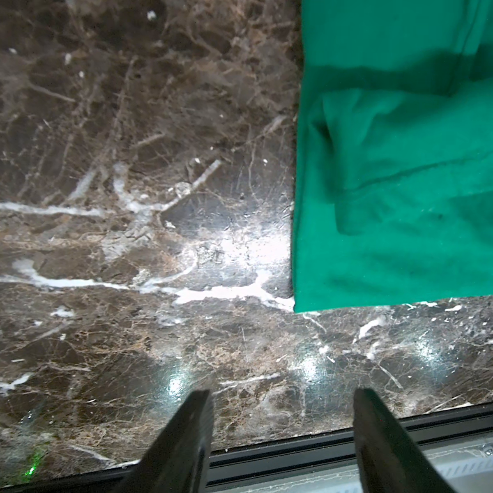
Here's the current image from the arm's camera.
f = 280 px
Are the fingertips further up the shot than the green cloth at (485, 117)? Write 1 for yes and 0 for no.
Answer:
0
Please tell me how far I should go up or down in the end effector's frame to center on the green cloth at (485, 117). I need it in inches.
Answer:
up by 3.2 inches
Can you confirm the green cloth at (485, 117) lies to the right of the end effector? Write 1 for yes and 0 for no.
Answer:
1
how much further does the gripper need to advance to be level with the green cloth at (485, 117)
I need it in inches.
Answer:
2.9 inches
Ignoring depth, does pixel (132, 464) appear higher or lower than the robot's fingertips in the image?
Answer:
lower
